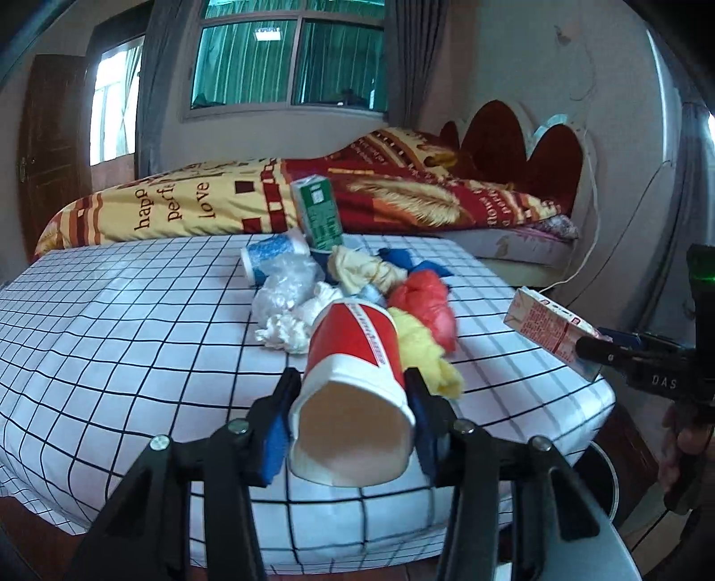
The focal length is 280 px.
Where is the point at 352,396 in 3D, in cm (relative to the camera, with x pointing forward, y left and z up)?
(8.3, -0.1, -2.9)

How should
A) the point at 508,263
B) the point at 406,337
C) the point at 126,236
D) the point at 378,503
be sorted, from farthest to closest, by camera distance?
the point at 508,263, the point at 126,236, the point at 406,337, the point at 378,503

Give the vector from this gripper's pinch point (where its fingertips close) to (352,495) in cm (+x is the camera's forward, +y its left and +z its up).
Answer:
(1.0, -0.2, -8.5)

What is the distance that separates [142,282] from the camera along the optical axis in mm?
336

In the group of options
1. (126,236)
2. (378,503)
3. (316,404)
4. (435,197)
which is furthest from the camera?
(435,197)

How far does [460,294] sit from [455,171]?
1.237 metres

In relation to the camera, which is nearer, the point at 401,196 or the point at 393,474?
the point at 393,474

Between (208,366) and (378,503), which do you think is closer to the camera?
(378,503)

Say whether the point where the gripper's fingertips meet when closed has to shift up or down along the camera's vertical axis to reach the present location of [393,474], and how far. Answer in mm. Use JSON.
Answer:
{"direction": "down", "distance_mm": 29}

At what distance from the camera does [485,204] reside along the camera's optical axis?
0.681 m

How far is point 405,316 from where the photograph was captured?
0.223m

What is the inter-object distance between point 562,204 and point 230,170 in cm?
129.2

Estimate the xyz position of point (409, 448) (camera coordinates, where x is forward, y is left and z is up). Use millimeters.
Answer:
(85, -21, -51)

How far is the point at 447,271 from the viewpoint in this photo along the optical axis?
380 mm

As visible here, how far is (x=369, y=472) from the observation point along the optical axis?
0.089 m

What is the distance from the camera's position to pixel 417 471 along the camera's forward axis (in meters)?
0.156

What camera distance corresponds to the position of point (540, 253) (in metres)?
0.793

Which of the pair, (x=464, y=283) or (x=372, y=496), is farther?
(x=464, y=283)

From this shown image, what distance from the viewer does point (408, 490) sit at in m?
0.144

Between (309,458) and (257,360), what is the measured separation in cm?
16.3

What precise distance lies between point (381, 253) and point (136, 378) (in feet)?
1.146

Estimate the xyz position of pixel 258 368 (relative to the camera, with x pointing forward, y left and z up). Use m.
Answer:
(0.230, 0.081, -0.057)

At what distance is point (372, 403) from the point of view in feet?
0.272

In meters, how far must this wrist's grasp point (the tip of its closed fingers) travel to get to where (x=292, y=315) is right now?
0.130

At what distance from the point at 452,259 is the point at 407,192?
25.2 cm

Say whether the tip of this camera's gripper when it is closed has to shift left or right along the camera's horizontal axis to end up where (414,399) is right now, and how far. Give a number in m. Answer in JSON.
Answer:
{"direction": "right", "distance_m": 0.023}

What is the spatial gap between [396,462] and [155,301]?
354mm
